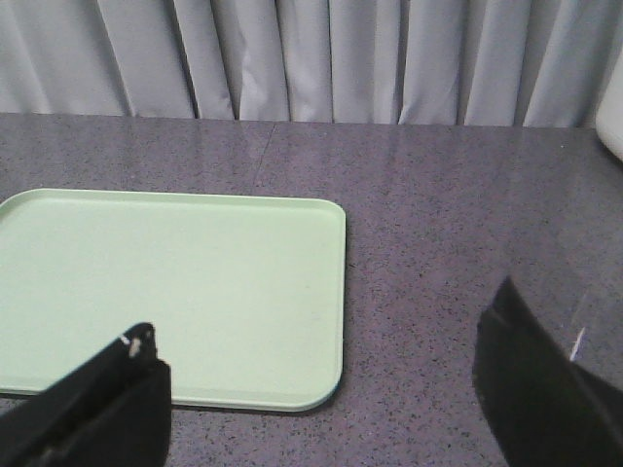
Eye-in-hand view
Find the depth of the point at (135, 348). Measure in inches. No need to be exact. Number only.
4
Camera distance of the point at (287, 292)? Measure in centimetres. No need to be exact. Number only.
43
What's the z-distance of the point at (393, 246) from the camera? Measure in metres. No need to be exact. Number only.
0.48
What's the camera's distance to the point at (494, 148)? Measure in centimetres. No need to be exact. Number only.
67
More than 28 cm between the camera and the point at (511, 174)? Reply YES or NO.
YES
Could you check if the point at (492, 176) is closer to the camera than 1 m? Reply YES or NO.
YES
